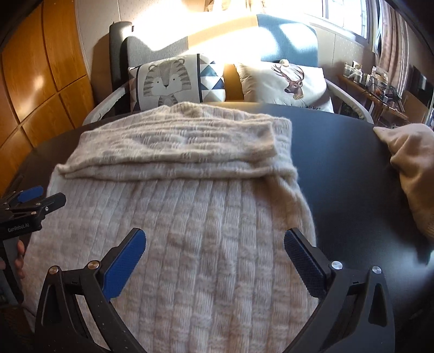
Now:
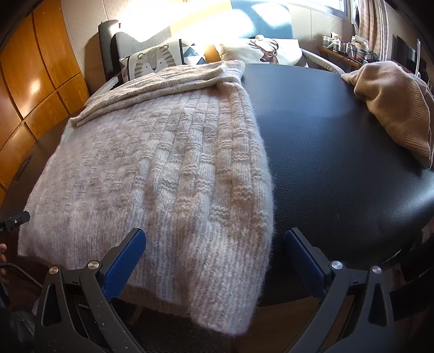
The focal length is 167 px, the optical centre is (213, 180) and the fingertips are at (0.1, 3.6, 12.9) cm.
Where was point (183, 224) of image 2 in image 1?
out of view
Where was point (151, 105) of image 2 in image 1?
[165, 199]
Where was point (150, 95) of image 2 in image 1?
[163, 174]
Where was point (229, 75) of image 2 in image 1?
[285, 164]
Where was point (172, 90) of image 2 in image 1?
[199, 174]
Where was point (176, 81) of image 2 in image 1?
[205, 157]
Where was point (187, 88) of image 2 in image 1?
[222, 175]
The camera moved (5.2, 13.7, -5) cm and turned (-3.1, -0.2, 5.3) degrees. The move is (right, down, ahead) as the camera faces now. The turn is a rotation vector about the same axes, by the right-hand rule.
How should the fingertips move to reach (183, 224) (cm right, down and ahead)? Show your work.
Same point in image 1: out of view, so can't triangulate
Depth ≈ 11.0 cm
Right of the camera ≈ -2.1 cm
Down from the camera ≈ 3.0 cm
From the fingertips = (right, down, depth) - fingertips = (-2.1, 3.0, 11.0) - (0.1, 3.6, 12.9) = (-2.2, -0.6, -1.9) cm
Is that point where the fingertips would close? maybe
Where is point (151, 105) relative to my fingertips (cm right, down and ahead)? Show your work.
Same point in image 1: (165, 199)
Lens distortion: too large to triangulate
Depth ≈ 24.9 cm
Right of the camera ≈ -10.6 cm
Down from the camera ≈ -12.9 cm
From the fingertips = (right, down, depth) - fingertips = (-10.6, -12.9, 24.9) - (0.1, 3.6, 12.9) = (-10.7, -16.5, 12.0) cm
Is that point where the fingertips would close? no
